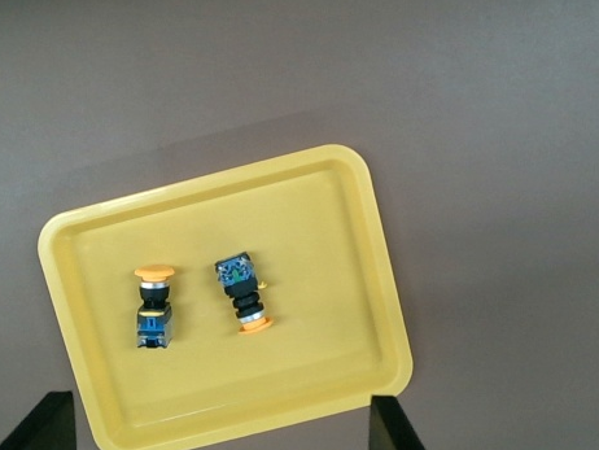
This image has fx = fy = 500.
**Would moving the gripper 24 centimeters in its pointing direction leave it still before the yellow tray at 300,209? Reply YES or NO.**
YES

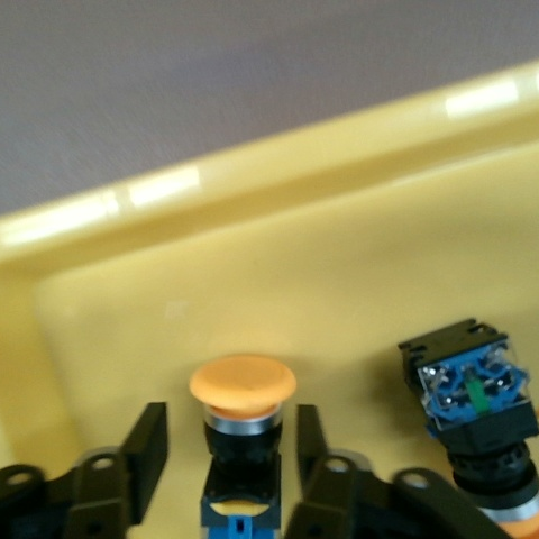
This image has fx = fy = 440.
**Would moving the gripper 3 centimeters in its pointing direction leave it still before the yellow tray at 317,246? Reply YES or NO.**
NO

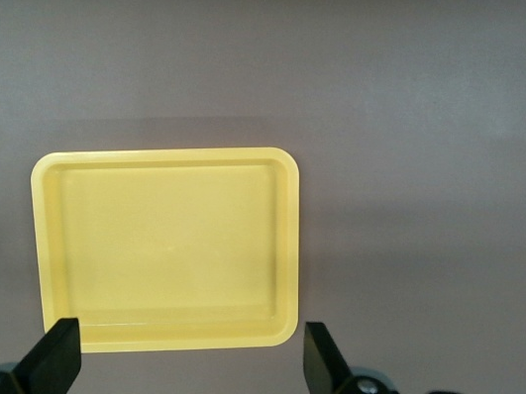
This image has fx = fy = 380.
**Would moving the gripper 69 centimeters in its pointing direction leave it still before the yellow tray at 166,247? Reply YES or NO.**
NO

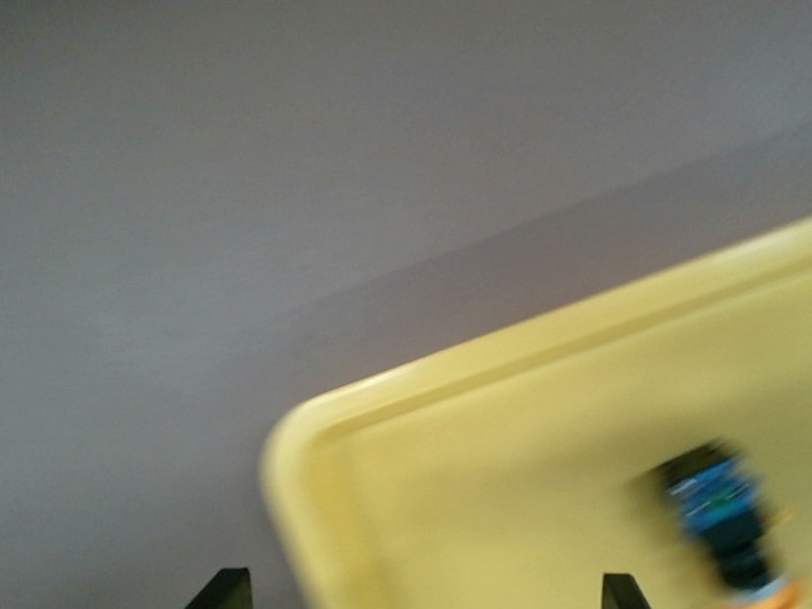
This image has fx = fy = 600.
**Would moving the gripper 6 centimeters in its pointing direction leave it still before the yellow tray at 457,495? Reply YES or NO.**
YES

